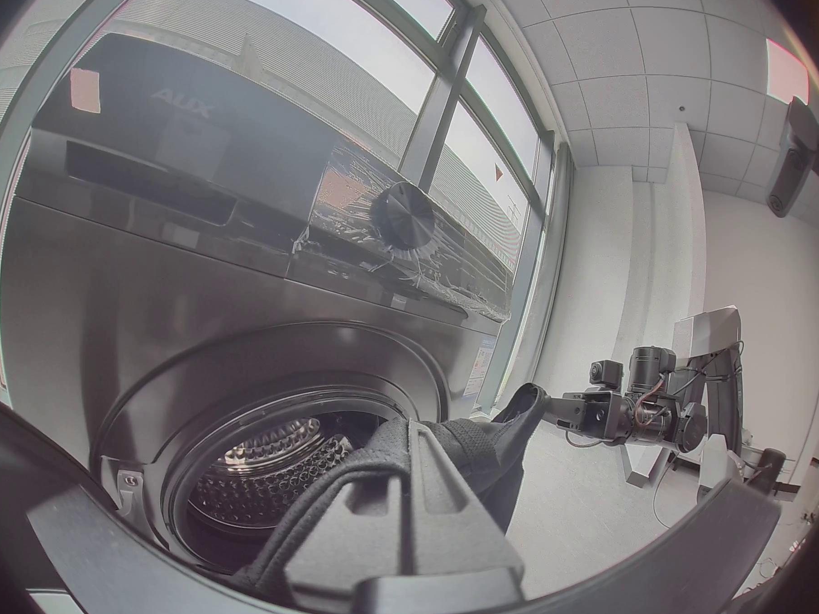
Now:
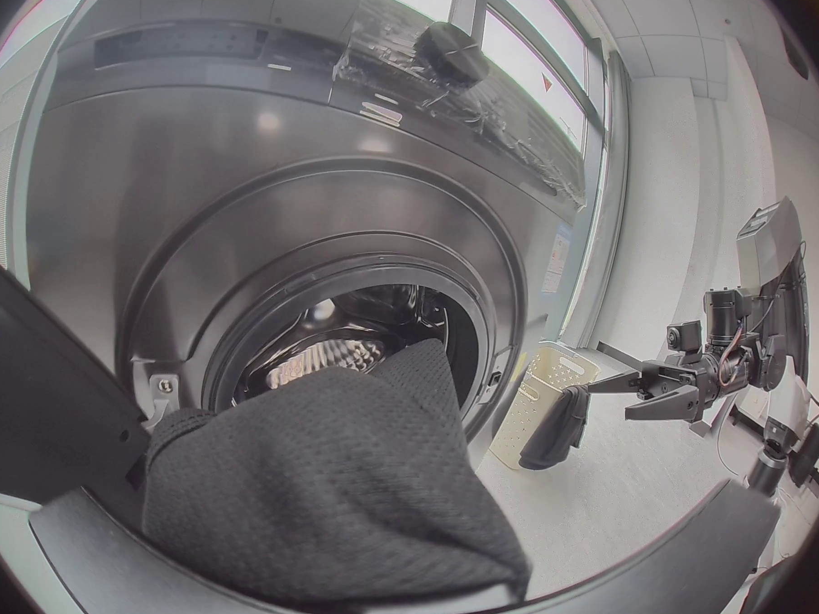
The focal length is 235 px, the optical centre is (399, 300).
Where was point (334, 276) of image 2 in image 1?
[280, 410]
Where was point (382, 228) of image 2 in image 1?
[322, 371]
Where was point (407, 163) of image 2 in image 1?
[350, 320]
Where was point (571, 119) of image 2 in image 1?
[516, 205]
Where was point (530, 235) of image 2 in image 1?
[454, 356]
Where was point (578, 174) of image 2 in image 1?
[506, 293]
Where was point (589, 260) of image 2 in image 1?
[523, 334]
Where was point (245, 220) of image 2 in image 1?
[207, 368]
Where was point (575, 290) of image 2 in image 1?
[509, 361]
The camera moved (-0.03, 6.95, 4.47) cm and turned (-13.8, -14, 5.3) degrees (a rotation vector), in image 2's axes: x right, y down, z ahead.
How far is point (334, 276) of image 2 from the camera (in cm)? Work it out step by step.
Match in image 1: (280, 410)
Lens distortion: too large to triangulate
Depth: about 16.1 cm
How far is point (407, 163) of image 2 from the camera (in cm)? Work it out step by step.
Match in image 1: (350, 320)
Lens distortion: too large to triangulate
Depth: about 15.4 cm
